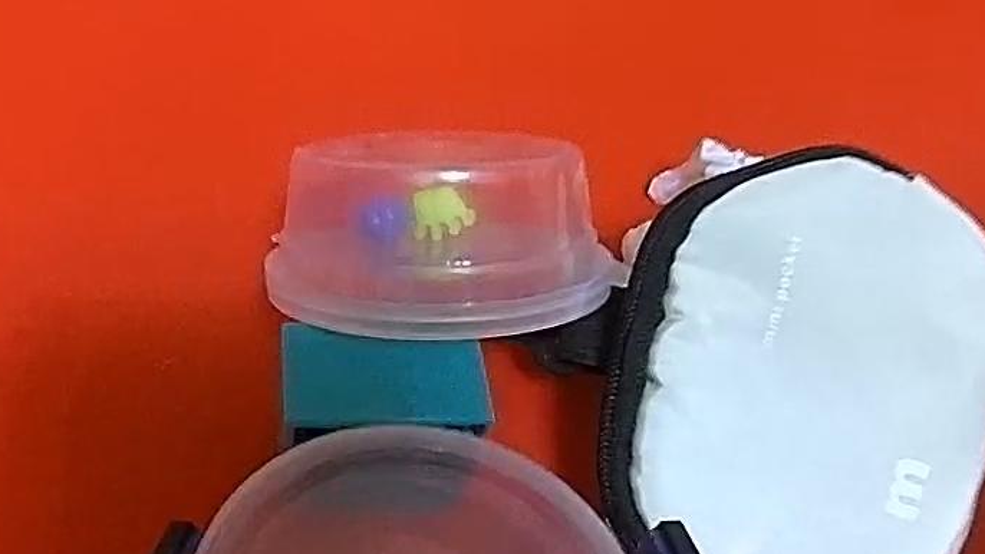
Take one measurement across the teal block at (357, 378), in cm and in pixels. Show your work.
Real span: about 3.1 cm
Opposite edges: (281, 384), (485, 370)
Span in the image = sqrt((485 - 281)^2 + (384 - 370)^2) = 204 px
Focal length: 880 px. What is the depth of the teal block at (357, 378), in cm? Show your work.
Distance from the camera = focal length * real span / span in the image = 880 * 3.1 / 204 = 13.4 cm
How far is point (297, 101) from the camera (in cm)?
19.9
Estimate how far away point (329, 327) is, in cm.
13.6
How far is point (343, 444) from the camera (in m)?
0.116
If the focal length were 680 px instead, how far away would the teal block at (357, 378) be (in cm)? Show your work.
Distance from the camera = focal length * real span / span in the image = 680 * 3.1 / 204 = 10.3 cm
